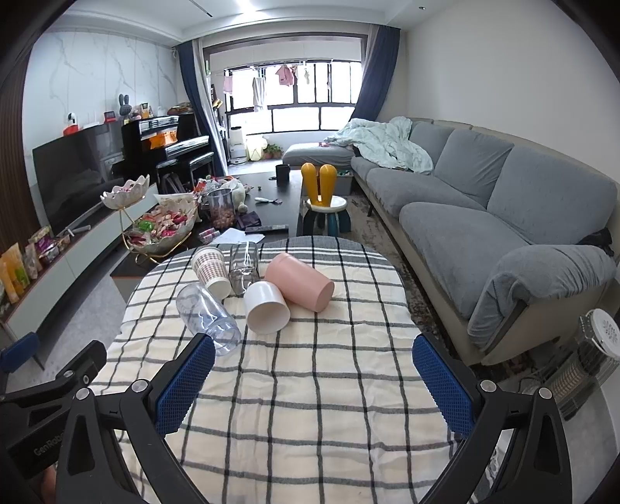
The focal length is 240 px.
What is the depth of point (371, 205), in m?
1.88
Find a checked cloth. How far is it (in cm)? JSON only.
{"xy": [321, 410], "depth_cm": 26.1}
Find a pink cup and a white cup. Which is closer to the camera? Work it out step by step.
Pink cup: at (300, 282), depth ≈ 38.4 cm
White cup: at (267, 314), depth ≈ 34.6 cm
Comparison: 34.6 < 38.4
Answer: white cup
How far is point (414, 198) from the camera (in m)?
1.17
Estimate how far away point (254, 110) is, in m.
3.67
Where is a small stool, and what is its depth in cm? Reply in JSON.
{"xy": [339, 203], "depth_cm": 145.6}
